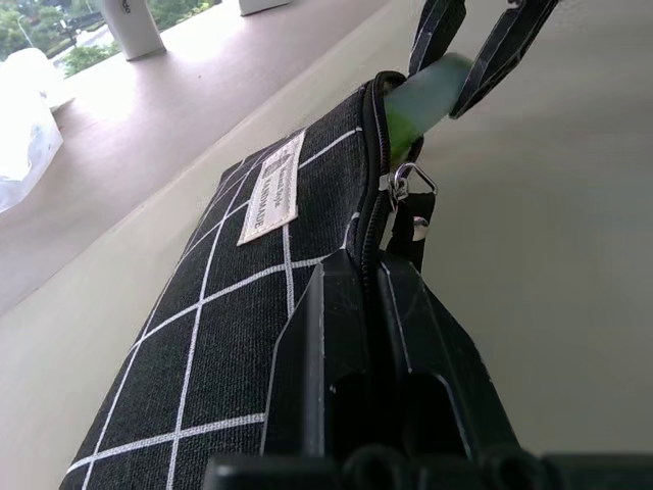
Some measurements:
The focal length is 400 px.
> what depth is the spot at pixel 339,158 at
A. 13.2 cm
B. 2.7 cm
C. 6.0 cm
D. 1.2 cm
A. 13.2 cm
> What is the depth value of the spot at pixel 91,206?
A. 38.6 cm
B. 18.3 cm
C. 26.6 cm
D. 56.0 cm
C. 26.6 cm
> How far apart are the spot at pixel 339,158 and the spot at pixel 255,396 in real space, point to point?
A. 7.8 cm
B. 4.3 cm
A. 7.8 cm
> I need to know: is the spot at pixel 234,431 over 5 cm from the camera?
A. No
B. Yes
B. Yes
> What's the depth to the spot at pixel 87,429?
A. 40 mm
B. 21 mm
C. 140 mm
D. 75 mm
C. 140 mm
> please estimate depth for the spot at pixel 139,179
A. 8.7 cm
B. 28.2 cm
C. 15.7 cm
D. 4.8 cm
B. 28.2 cm
